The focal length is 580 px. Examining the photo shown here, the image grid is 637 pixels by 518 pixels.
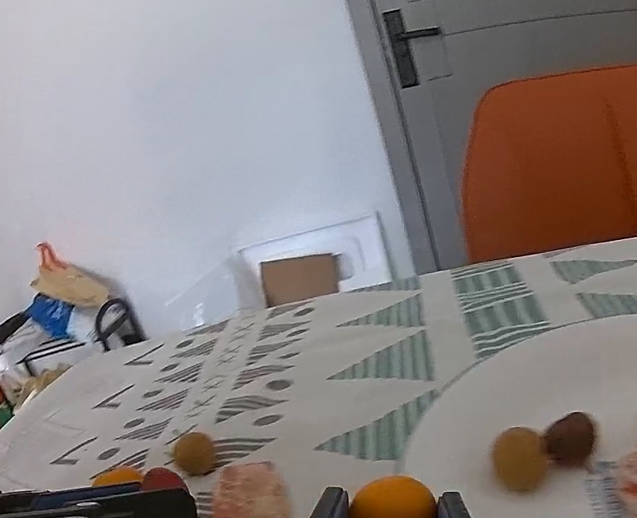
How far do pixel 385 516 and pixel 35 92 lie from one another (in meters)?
2.115

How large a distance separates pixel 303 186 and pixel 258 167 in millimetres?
151

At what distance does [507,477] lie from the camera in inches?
8.78

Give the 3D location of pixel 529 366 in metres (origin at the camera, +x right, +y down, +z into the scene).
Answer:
(0.107, 0.053, 0.276)

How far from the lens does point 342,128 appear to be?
67.05 inches

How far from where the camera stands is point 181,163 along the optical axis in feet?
5.994

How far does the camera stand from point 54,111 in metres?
1.845

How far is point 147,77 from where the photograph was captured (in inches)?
69.23

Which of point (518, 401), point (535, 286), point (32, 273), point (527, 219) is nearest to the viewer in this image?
point (518, 401)

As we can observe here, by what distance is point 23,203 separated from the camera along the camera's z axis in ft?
6.460

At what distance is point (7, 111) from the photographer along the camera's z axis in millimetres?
1873

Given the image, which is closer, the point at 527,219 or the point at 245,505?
the point at 245,505

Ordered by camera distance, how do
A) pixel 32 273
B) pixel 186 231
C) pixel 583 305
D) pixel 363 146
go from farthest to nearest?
1. pixel 32 273
2. pixel 186 231
3. pixel 363 146
4. pixel 583 305

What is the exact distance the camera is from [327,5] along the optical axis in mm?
1598

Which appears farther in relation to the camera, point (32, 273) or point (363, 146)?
point (32, 273)

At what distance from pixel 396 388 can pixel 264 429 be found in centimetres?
8.8

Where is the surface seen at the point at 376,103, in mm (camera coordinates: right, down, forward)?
(158, -459, 1651)

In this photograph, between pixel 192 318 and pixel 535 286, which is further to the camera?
pixel 192 318

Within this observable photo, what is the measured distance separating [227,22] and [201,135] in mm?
366

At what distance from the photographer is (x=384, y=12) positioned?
1.567m

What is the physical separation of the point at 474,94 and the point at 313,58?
1.562ft

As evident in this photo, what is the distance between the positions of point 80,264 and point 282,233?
77.9 centimetres

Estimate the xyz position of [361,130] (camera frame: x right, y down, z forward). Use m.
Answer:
(0.118, -0.385, 1.694)
